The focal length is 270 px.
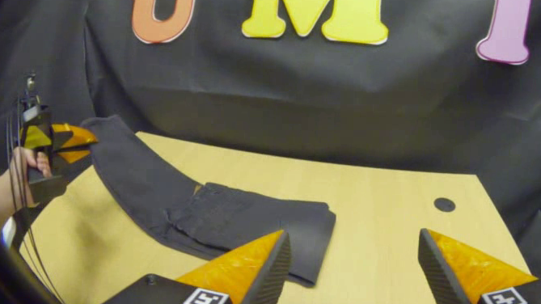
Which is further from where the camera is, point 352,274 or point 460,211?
point 460,211

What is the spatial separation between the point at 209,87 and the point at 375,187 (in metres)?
0.560

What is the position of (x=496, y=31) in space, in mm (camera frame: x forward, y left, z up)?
(352, -482, 312)

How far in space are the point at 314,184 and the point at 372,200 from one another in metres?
0.151

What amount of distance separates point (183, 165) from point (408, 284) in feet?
2.131

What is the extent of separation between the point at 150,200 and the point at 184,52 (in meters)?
0.476

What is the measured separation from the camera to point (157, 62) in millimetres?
766

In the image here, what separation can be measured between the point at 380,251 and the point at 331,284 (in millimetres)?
124

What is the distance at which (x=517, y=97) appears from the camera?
410 millimetres

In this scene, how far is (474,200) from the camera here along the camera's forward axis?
50.0 centimetres

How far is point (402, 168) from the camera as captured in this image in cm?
66.2

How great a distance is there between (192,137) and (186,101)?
14.6 centimetres

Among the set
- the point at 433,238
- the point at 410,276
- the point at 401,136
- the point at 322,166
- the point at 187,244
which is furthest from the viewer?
the point at 322,166

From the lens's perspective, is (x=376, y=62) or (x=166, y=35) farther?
(x=166, y=35)

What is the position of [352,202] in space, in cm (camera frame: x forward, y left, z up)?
(56.3, -18.1, -13.4)

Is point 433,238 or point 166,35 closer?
point 433,238

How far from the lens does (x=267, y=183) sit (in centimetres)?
65.1

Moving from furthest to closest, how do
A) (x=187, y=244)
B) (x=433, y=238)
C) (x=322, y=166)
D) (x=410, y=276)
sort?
(x=322, y=166) → (x=187, y=244) → (x=410, y=276) → (x=433, y=238)

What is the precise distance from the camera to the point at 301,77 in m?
0.613

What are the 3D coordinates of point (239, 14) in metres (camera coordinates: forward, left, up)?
(0.593, 0.108, 0.396)

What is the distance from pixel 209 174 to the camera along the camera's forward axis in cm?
69.6

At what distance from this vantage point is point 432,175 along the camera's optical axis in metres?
0.622

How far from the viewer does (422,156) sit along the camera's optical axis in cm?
61.5
